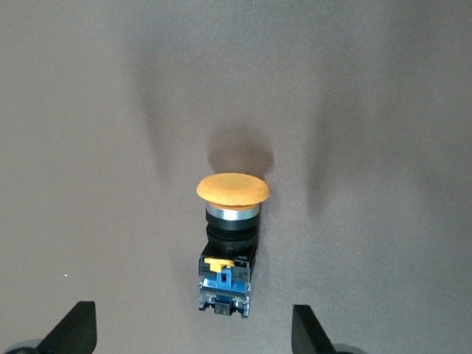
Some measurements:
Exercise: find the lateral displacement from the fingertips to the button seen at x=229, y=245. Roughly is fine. It comes to 18 mm right.
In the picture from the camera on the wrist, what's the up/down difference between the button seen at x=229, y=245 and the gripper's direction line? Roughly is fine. 36 mm up in the wrist view.
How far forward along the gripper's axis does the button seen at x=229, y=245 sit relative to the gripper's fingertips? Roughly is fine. The button seen at x=229, y=245: 14 mm.
